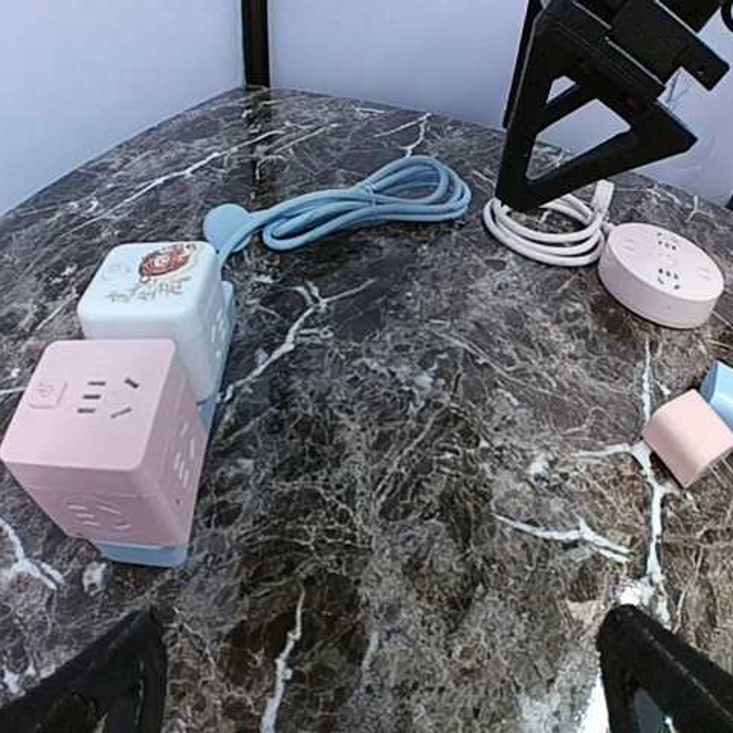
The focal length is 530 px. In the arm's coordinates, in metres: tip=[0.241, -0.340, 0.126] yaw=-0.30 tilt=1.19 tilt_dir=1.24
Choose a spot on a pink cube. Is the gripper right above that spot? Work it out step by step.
Pink cube: at (106, 435)
Where the gripper would land: (368, 713)
Error right in the image ≈ -0.090 m
Error up in the image ≈ 0.067 m
Image right, in the arm's axes = (cos(yaw), sin(yaw)) = (cos(-0.30), sin(-0.30)) = (0.955, -0.296)
Image up, in the arm's axes = (-sin(yaw), cos(yaw)) = (0.296, 0.955)
Move = error right × image right + error up × image up = -0.090 × (0.955, -0.296) + 0.067 × (0.296, 0.955) = (-0.066, 0.091) m
Goal = tip + move = (0.241, -0.340) + (-0.066, 0.091) = (0.175, -0.249) m
Length of the move = √((-0.066)² + 0.091²) = 0.112 m
Lined up (within 0.02 m)? 0.112 ≥ 0.02, so no
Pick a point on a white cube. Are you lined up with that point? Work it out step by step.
White cube: at (153, 289)
Where the gripper would land: (368, 713)
Error right in the image ≈ -0.096 m
Error up in the image ≈ 0.143 m
Image right, in the arm's axes = (cos(yaw), sin(yaw)) = (cos(-0.30), sin(-0.30)) = (0.955, -0.296)
Image up, in the arm's axes = (-sin(yaw), cos(yaw)) = (0.296, 0.955)
Move = error right × image right + error up × image up = -0.096 × (0.955, -0.296) + 0.143 × (0.296, 0.955) = (-0.049, 0.165) m
Goal = tip + move = (0.241, -0.340) + (-0.049, 0.165) = (0.192, -0.175) m
Length of the move = √((-0.049)² + 0.165²) = 0.172 m
Lined up (within 0.02 m)? 0.172 ≥ 0.02, so no
